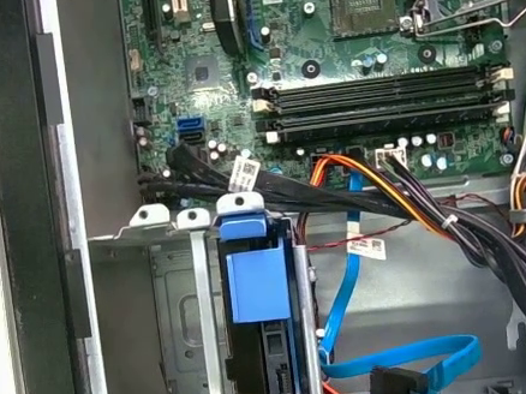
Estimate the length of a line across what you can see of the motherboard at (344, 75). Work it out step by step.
Actual span ≈ 24.5 cm
Endpoints: (129, 75), (512, 75)
Apparent span = 512 − 129 = 383 px
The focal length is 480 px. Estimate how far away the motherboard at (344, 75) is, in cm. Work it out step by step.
Depth = focal length × actual span ÷ apparent span = 480 × 24.5 ÷ 383 = 30.7 cm
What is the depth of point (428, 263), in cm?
33.3
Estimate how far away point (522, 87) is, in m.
0.31
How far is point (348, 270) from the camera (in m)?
0.27
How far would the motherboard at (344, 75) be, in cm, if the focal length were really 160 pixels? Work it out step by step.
Depth = focal length × actual span ÷ apparent span = 160 × 24.5 ÷ 383 = 10.2 cm
